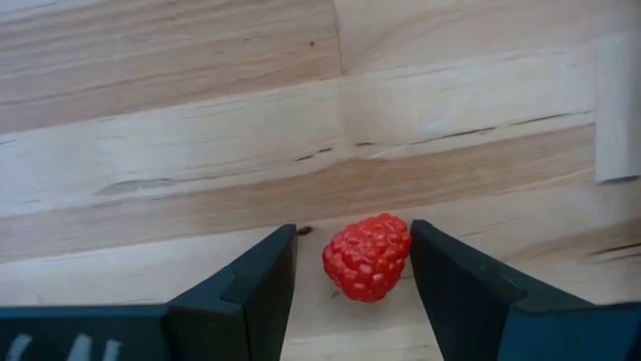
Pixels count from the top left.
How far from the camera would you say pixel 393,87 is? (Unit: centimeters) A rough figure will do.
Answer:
10 centimeters
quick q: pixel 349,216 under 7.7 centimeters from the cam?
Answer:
no
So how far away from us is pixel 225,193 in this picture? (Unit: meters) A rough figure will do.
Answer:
0.11 meters
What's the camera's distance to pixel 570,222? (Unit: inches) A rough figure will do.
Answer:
4 inches
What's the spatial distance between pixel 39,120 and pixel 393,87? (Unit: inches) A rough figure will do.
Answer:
4 inches
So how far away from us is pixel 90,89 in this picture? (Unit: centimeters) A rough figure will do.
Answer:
10 centimeters
